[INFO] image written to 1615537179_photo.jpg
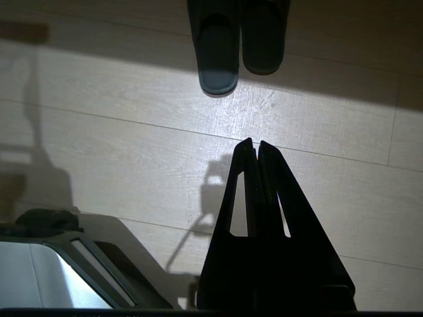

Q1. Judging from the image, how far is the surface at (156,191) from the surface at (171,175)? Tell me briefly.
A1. 4.4 cm or so.

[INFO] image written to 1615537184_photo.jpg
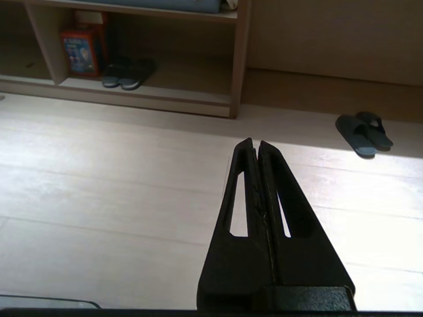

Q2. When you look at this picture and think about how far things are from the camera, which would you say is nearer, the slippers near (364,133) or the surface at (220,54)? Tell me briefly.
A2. The slippers near (364,133), by the look of it.

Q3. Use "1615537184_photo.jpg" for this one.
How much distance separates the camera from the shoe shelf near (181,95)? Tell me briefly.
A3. Estimated at 129.2 cm.

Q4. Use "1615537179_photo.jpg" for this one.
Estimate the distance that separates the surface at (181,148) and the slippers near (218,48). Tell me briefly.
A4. approx 21.1 cm

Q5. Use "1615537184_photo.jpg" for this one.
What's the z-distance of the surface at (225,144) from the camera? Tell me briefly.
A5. Maybe 115.3 cm.

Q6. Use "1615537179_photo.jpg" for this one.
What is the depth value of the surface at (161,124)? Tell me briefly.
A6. Its depth is about 59.0 cm.

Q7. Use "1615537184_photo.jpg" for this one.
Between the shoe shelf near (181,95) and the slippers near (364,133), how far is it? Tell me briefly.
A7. That's roughly 82.1 cm.

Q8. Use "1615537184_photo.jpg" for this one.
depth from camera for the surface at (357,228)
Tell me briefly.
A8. It's about 86.3 cm away.

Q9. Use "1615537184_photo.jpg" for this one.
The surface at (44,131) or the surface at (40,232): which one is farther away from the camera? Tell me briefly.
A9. The surface at (44,131) is further away.

